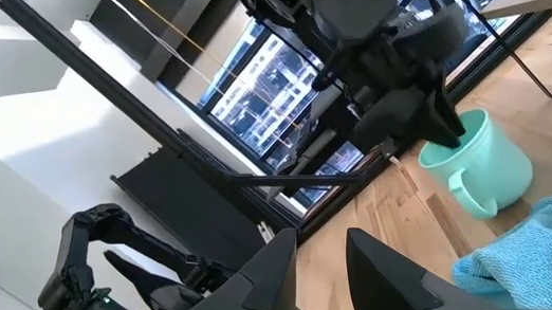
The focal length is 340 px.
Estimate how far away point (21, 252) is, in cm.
295.9
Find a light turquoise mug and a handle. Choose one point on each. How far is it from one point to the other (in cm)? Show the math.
Light turquoise mug: pixel (483, 168), depth ≈ 33.9 cm
Handle: pixel (483, 211), depth ≈ 33.9 cm
Difference across the image ≈ 4.2 cm
Depth difference = 33.9 - 33.9 = 0.0 cm
Total distance = √(difference across the image² + depth difference²) = √(4.2² + 0.0²) = 4.2 cm
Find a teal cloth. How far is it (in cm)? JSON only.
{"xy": [550, 268], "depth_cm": 21.7}
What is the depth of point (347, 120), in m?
1.138
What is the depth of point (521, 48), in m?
0.612
